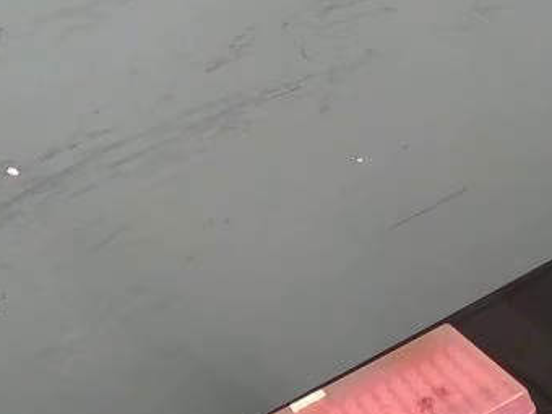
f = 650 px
Guess how far point (216, 148) is from the lens. I need it in centimetres. Round it. Just the number.

64

What distance is point (98, 67) from the camera at? I need it in centimetres. Round it. Just the number.

60

Tell me the distance between the camera and point (203, 309). I need it in centimetres. Round it. Just the number.

67

Along the viewing direction, how far away is point (8, 176)? I need it in centimetres. Round it. Just the number.

60

